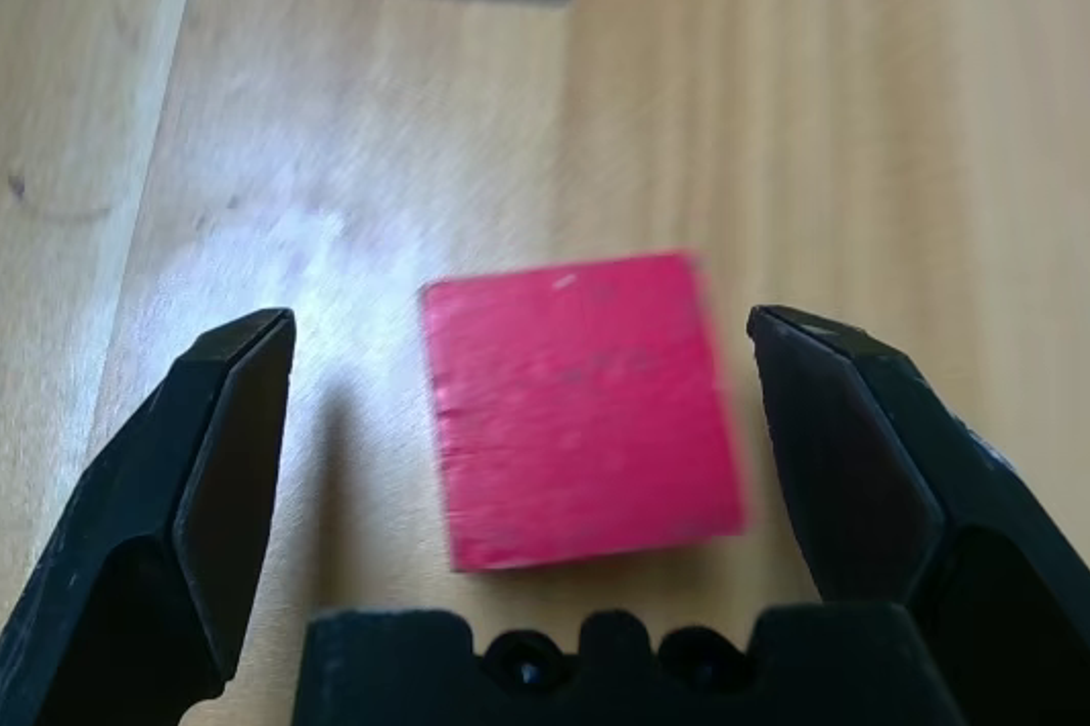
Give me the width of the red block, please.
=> ~3.8 centimetres
